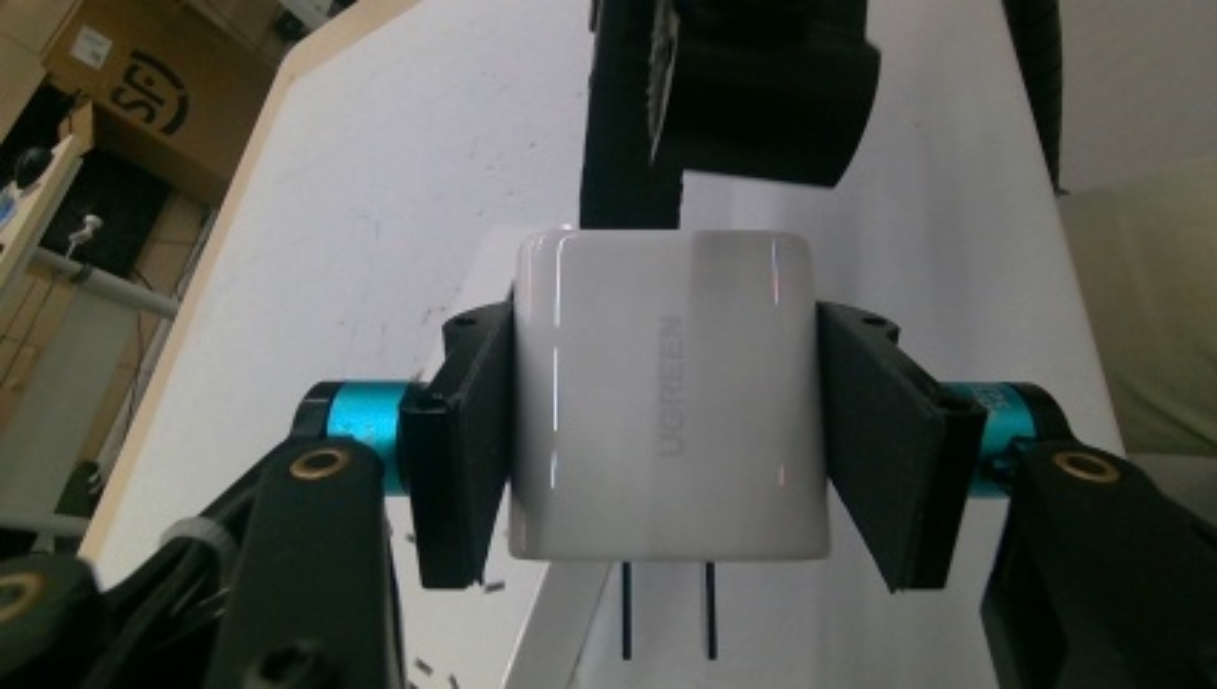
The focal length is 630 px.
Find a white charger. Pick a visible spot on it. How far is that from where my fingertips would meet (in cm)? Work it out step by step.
Where the fingertips would meet: pixel (662, 385), depth ≈ 11.4 cm
White charger: pixel (670, 466), depth ≈ 8.0 cm
Ahead = object depth − fingertip depth = 8.0 − 11.4 = -3.4 cm
Right of the fingertips ≈ -0.2 cm
Down from the fingertips ≈ 0.8 cm
Total distance = √(ahead² + right² + down²) = √((-3.4)² + (-0.2)² + 0.8²) = 3.5 cm
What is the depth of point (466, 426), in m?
0.067
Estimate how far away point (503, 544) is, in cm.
18.4
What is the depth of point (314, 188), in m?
0.425
